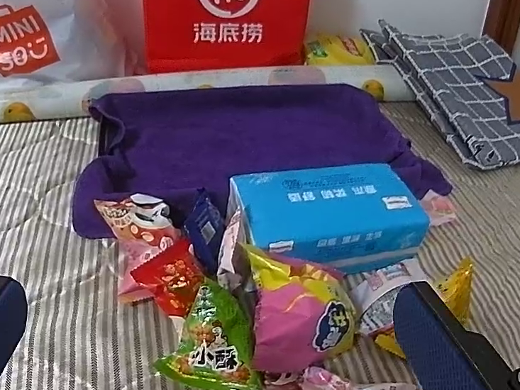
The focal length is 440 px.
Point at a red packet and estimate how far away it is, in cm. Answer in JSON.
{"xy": [173, 278], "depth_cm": 30.0}
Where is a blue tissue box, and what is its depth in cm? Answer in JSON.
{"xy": [325, 218], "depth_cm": 32.3}
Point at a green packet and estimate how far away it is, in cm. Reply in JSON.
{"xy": [212, 349], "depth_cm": 25.0}
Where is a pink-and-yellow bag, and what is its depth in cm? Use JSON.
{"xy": [297, 313], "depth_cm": 24.0}
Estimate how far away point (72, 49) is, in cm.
52.6
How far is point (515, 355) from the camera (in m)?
0.27
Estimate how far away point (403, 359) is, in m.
0.28
